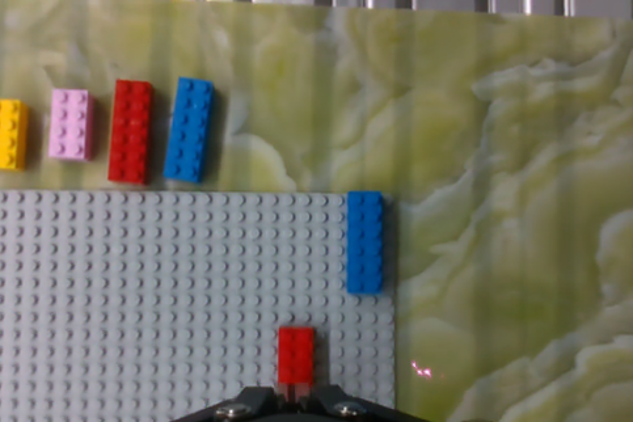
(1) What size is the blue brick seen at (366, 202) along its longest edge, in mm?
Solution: 47
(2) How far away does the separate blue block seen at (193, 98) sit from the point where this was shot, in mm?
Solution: 277
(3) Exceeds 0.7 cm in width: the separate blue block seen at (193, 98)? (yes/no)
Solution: yes
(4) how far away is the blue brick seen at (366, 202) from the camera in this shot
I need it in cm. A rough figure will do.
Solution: 28
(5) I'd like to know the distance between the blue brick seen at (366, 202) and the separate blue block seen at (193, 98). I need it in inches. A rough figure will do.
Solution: 4
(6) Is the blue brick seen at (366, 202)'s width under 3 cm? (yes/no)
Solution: yes
